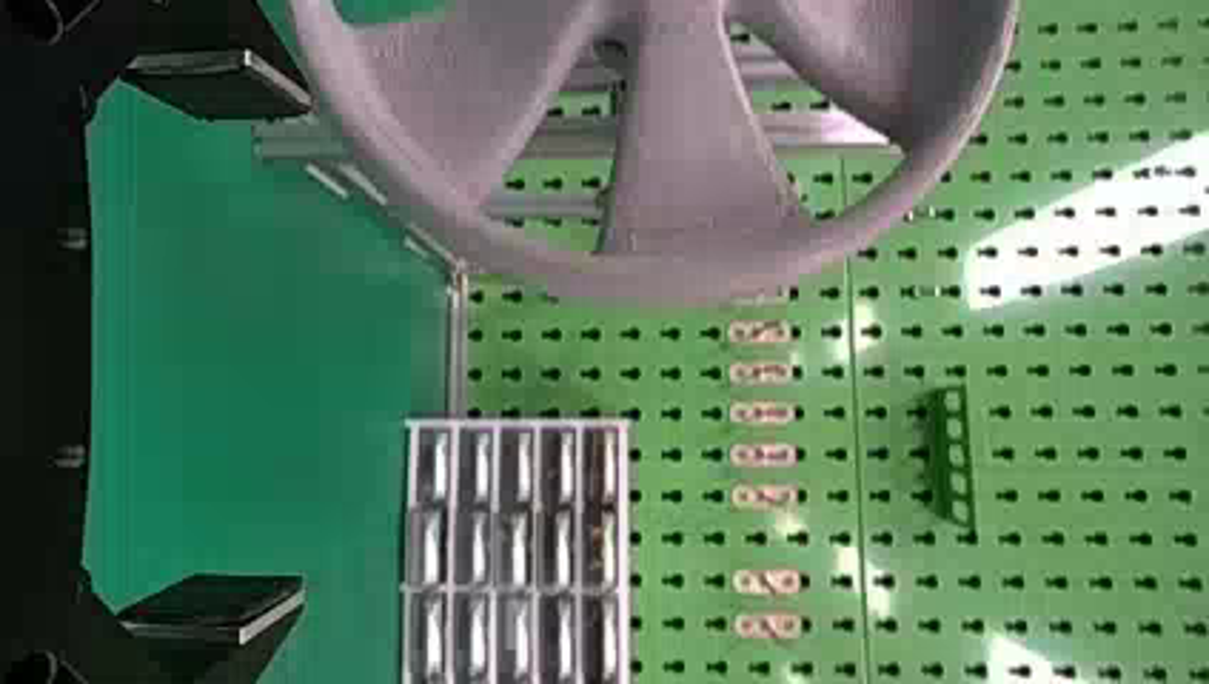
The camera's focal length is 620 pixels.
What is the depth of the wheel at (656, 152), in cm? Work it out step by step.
Real size: about 22.3 cm
Opposite edges: (355, 152), (959, 152)
Size in the image = 959 - 355 = 604 px
Distance = focal length * real size / size in the image = 620 * 22.3 / 604 = 22.9 cm
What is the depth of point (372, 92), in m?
0.239
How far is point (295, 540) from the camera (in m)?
0.435
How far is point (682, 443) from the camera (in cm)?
75.6
